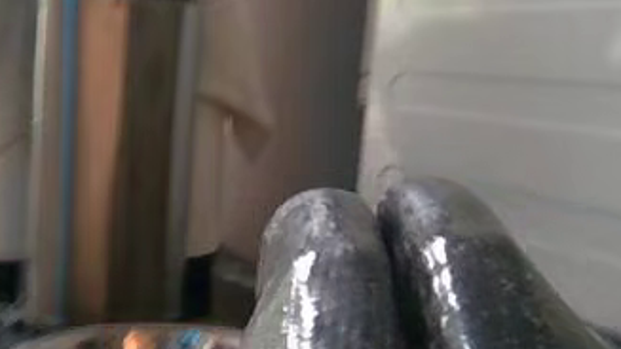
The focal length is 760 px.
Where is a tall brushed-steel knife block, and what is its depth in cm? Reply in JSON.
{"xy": [116, 73], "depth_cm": 48.5}
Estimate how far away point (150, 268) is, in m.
0.516
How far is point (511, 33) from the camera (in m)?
0.557
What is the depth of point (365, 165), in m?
0.686
